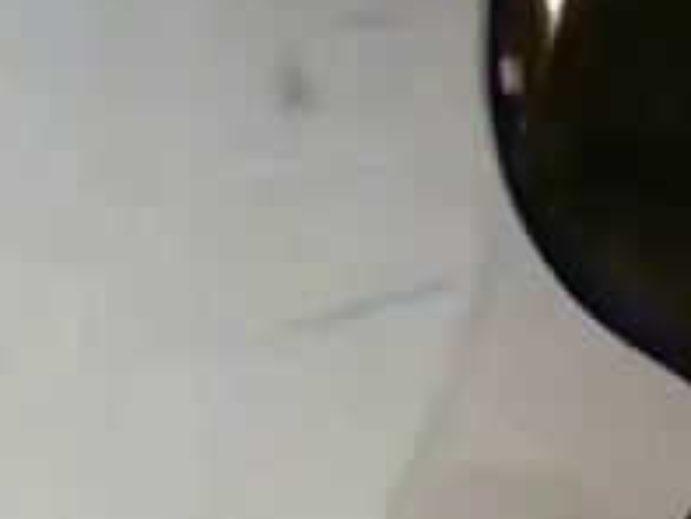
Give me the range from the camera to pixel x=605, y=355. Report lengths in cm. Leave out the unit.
14.2
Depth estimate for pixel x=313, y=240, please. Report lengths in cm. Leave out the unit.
14.2
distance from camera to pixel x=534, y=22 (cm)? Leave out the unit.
9.8
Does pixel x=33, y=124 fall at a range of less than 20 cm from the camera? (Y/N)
Y
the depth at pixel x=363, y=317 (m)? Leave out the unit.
0.146
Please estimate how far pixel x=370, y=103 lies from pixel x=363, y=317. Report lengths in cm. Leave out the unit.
2.9
